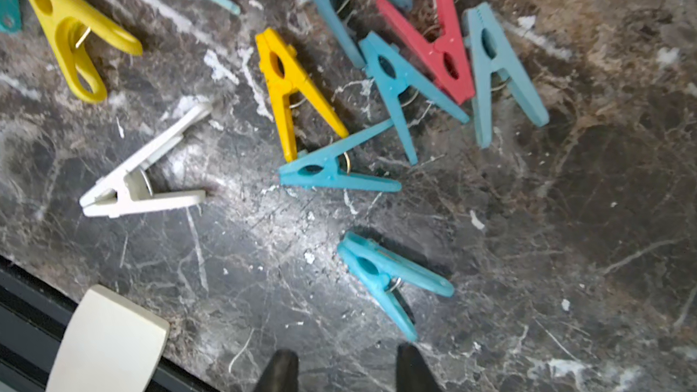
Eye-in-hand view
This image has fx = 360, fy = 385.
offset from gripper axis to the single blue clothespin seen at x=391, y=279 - right by 0.9 inches, down by 1.6 inches
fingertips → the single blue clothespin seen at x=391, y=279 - 3.4 inches
